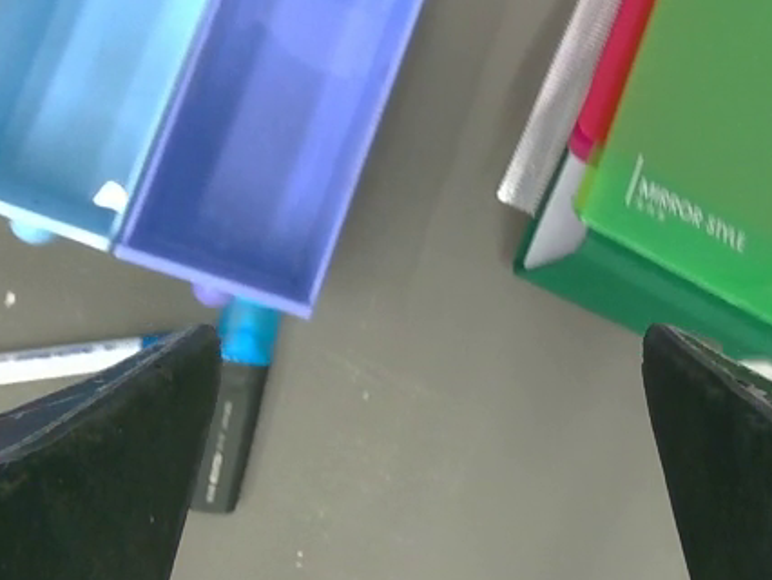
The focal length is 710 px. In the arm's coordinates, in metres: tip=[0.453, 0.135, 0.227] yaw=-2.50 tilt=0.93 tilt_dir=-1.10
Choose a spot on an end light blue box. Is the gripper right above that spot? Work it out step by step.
End light blue box: pixel (240, 203)
Where the gripper would land: (337, 294)
Gap right in the image ≈ -0.047 m
Gap up in the image ≈ 0.044 m
Image right, in the arm's axes = (cos(yaw), sin(yaw)) = (cos(-2.50), sin(-2.50)) = (-0.801, -0.598)
Image up, in the arm's axes = (-sin(yaw), cos(yaw)) = (0.598, -0.801)
Move = gap right * image right + gap up * image up = -0.047 * (-0.801, -0.598) + 0.044 * (0.598, -0.801) = (0.064, -0.007) m
Goal = tip + move = (0.453, 0.135) + (0.064, -0.007) = (0.517, 0.128) m
Length of the move = sqrt(0.064^2 + (-0.007)^2) = 0.064 m
Lined up (within 0.02 m)? 0.064 >= 0.02, so no
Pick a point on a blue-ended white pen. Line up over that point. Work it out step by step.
Blue-ended white pen: pixel (46, 363)
Where the gripper would land: (337, 294)
Gap right in the image ≈ -0.129 m
Gap up in the image ≈ -0.029 m
Image right, in the arm's axes = (cos(yaw), sin(yaw)) = (cos(-2.50), sin(-2.50)) = (-0.801, -0.598)
Image up, in the arm's axes = (-sin(yaw), cos(yaw)) = (0.598, -0.801)
Move = gap right * image right + gap up * image up = -0.129 * (-0.801, -0.598) + (-0.029) * (0.598, -0.801) = (0.086, 0.100) m
Goal = tip + move = (0.453, 0.135) + (0.086, 0.100) = (0.539, 0.235) m
Length of the move = sqrt(0.086^2 + 0.100^2) = 0.132 m
Lined up before moving (within 0.02 m)? 0.132 >= 0.02, so no
